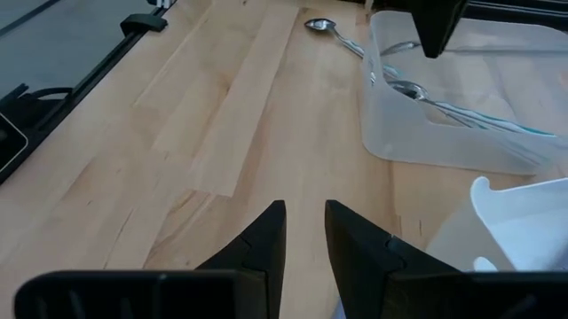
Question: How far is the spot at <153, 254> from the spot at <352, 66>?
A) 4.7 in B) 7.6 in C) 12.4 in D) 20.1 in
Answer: C

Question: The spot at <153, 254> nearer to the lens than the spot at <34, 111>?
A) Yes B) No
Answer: A

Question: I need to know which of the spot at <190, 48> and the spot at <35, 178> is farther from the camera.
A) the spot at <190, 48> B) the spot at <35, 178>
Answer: A

